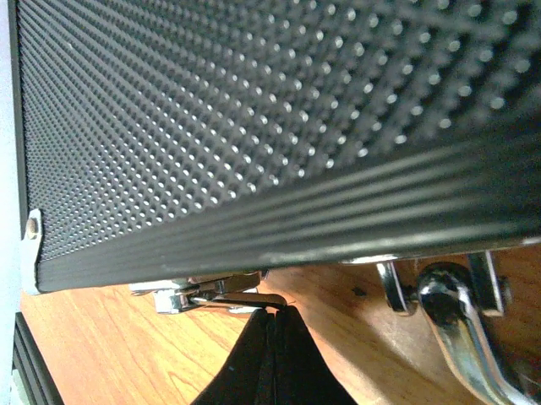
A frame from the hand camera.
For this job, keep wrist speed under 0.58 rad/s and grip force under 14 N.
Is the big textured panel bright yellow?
No, it's black or dark grey.
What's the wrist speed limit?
0.58 rad/s
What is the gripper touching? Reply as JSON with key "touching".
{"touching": "metal latch"}
What's the distance to the silver latch seen at (199, 291) from the camera position?
roughly 0.088 m
Which has the larger depth value, the chrome handle seen at (448, 313) or the worktop seen at (102, 355)?
the worktop
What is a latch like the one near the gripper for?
Keeping a case or lid closed
Tell me the distance from the viewpoint to the point at (466, 292).
roughly 0.059 m
